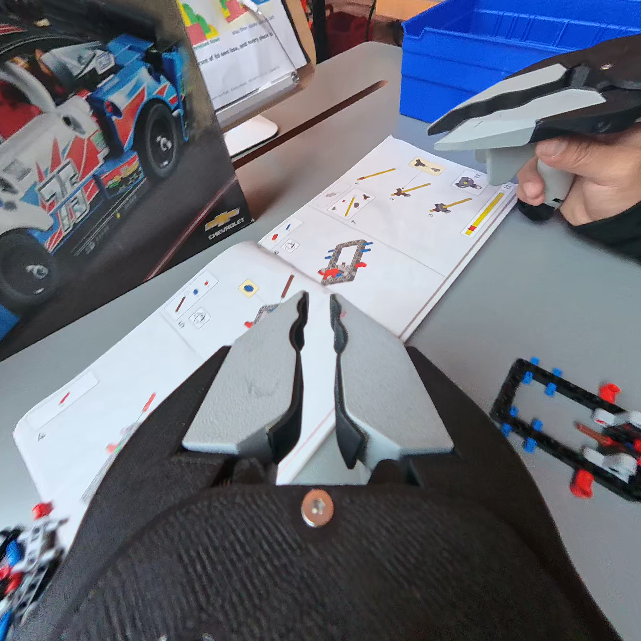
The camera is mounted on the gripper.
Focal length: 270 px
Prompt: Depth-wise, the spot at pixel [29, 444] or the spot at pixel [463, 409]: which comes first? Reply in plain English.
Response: The spot at pixel [463, 409], by the look of it.

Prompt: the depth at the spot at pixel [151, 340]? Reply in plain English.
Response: Estimated at 246mm.

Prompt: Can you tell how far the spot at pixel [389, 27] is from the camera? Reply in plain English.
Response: Estimated at 2163mm.

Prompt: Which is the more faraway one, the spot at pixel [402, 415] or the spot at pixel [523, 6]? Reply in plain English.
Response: The spot at pixel [523, 6] is more distant.

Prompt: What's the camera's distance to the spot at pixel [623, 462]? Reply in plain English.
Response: Somewhere near 161mm.

